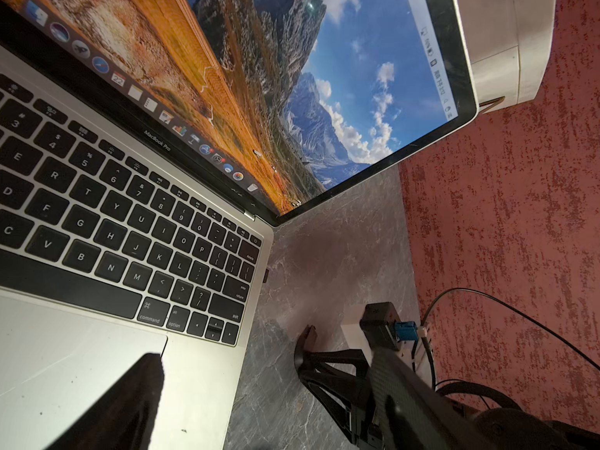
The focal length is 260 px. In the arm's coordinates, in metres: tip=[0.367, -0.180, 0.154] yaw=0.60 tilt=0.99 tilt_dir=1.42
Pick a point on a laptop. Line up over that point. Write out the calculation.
Laptop: pixel (124, 126)
Going straight down, the gripper lands at: (132, 316)
Gap right in the image: about -0.018 m
Gap up in the image: about 0.132 m
Image right, in the arm's axes = (cos(yaw), sin(yaw)) = (cos(0.60), sin(0.60)) = (0.825, 0.565)
Image up, in the arm's axes = (-sin(yaw), cos(yaw)) = (-0.565, 0.825)
Move = gap right * image right + gap up * image up = -0.018 * (0.825, 0.565) + 0.132 * (-0.565, 0.825) = (-0.089, 0.099) m
Target = tip + move = (0.367, -0.180) + (-0.089, 0.099) = (0.278, -0.081) m
Length of the move = sqrt((-0.089)^2 + 0.099^2) = 0.133 m
Already lined up (within 0.02 m)? 0.133 >= 0.02, so no
